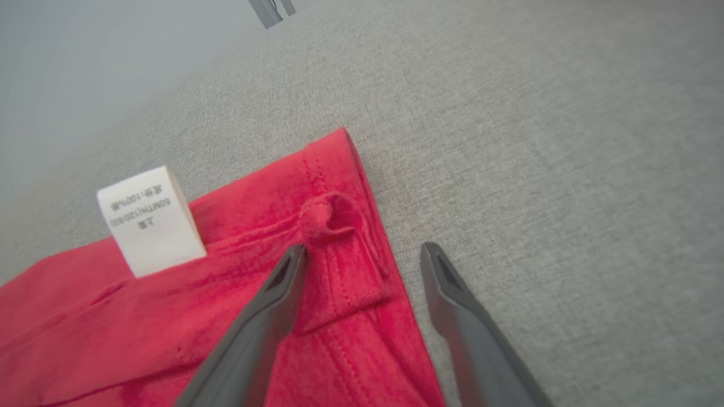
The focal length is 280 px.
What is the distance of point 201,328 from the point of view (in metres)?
0.091

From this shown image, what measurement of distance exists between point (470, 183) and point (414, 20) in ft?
0.417

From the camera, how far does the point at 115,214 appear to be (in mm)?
88

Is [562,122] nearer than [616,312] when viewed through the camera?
No

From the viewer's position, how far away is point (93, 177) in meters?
0.232

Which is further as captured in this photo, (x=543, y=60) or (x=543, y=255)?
(x=543, y=60)

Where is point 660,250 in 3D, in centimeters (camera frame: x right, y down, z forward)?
(7.8, 1.2, 7.0)

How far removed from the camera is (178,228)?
96 mm

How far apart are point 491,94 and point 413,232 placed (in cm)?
6.9

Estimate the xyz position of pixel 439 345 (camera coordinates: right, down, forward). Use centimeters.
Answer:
(2.2, 4.1, 7.8)

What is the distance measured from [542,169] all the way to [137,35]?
733 millimetres

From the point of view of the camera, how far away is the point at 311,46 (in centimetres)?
20.9

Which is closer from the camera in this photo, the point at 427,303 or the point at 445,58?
the point at 427,303

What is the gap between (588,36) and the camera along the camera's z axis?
0.395 ft

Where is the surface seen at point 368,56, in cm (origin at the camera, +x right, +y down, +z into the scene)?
(0.3, -8.5, 17.0)

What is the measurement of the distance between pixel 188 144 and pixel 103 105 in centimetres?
64.1

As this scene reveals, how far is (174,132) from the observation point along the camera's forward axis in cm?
20.9

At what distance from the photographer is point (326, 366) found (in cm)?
7.9

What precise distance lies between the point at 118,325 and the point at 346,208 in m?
0.097

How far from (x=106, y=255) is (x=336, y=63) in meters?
0.158

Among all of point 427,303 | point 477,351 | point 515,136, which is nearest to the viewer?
point 477,351

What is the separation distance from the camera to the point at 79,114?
610 mm

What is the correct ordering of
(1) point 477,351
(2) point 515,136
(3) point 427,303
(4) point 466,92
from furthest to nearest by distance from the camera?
(4) point 466,92
(2) point 515,136
(3) point 427,303
(1) point 477,351
